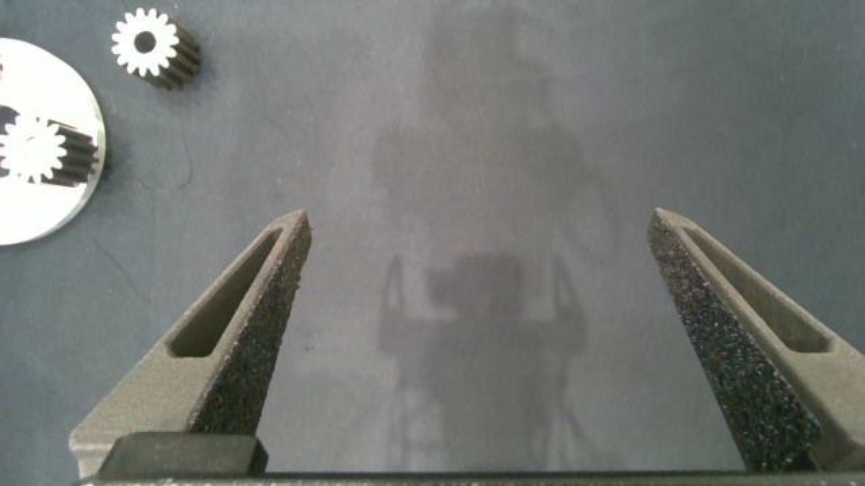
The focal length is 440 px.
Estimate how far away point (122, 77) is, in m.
0.299
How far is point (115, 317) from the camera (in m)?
0.295
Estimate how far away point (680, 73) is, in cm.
28.0
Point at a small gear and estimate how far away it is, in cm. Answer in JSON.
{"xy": [46, 150], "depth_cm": 26.3}
